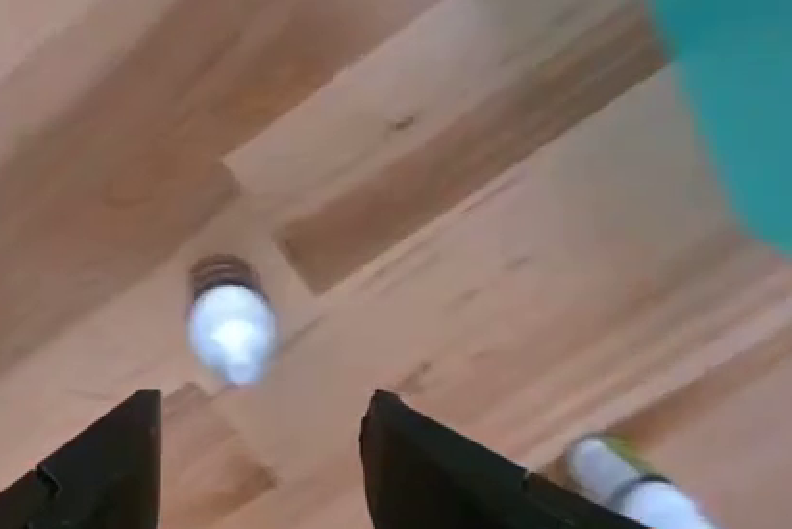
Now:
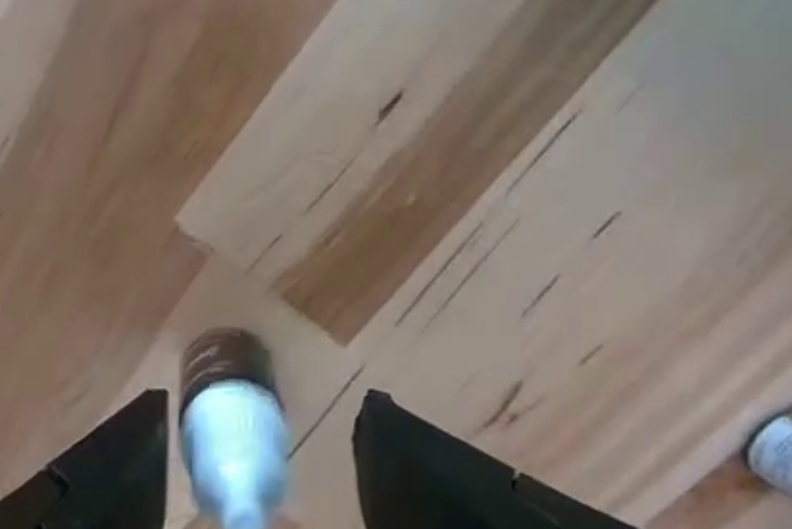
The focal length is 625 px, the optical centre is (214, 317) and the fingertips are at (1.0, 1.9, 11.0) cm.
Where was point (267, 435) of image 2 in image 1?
[247, 346]
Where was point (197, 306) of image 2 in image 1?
[217, 231]
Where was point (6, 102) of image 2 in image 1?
[127, 27]
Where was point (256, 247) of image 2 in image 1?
[276, 199]
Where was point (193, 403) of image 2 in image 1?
[201, 298]
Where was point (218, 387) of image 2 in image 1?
[224, 290]
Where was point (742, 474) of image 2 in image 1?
[561, 474]
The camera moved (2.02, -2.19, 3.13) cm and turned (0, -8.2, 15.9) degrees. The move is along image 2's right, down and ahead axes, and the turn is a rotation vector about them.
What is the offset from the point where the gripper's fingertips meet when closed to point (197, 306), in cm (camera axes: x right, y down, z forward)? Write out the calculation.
Same point in image 1: (217, 231)
Lens distortion: small
With the camera's turn undone = (217, 231) rotated by (0, 8.2, -15.9) degrees = (282, 220)
Shift in y = 220 − 306 = -86 px
Pixels from centre = 220 − 317 = -97 px
Depth = (focal length × move down − pixels from centre × move ahead) / shift = (625 × (-2.19) − (-97) × 3.13) / (-86) = (-1368.75 − (-303.61)) / (-86) = -1065.14 / (-86) = 12.4 cm
Right of the camera = (x − centre x) × depth / focal length = (197 − 214) × 12.4 / 625 = -0.3 cm
Down from the camera = (y − centre y) × depth / focal length = (306 − 317) × 12.4 / 625 = -0.2 cm
Offset = (right, down, depth) − fingertips = (-0.3, -0.2, 12.4) − (1.0, 1.9, 11.0) = (-1.3, -2.1, 1.4) cm
Between the fingers? no
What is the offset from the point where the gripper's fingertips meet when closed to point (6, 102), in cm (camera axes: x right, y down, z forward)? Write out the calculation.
Same point in image 1: (127, 27)
Lens distortion: small
With the camera's turn undone = (127, 27) rotated by (0, 8.2, -15.9) degrees = (141, 54)
Shift in x = 141 − 6 = 135 px
Pixels from centre = 141 − 214 = -73 px
Depth = (focal length × move right − pixels from centre × move ahead) / shift = (625 × 2.02 − (-73) × 3.13) / 135 = (1262.5 − (-228.49)) / 135 = 1490.99 / 135 = 11.0 cm
Right of the camera = (x − centre x) × depth / focal length = (6 − 214) × 11.0 / 625 = -3.7 cm
Down from the camera = (y − centre y) × depth / focal length = (102 − 317) × 11.0 / 625 = -3.8 cm
Offset = (right, down, depth) − fingertips = (-3.7, -3.8, 11.0) − (1.0, 1.9, 11.0) = (-4.7, -5.7, 0.0) cm
Between the fingers? no
